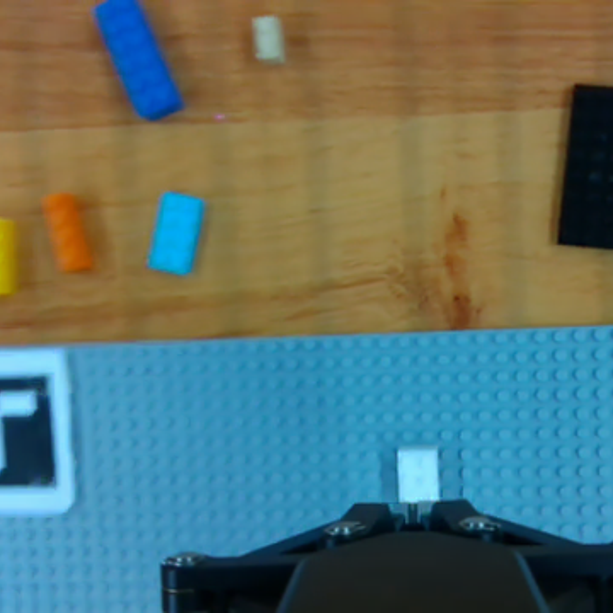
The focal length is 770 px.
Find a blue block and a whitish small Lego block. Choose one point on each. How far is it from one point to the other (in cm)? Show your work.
Blue block: at (142, 67), depth ≈ 31.1 cm
Whitish small Lego block: at (269, 40), depth ≈ 30.6 cm
Gap across the image ≈ 5.3 cm
Depth gap = 31.1 - 30.6 = 0.5 cm
Straight-line distance = √(gap across the image² + depth gap²) = √(5.3² + 0.5²) = 5.3 cm
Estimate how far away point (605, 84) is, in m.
0.31
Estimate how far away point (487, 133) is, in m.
0.31
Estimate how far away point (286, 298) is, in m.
0.32
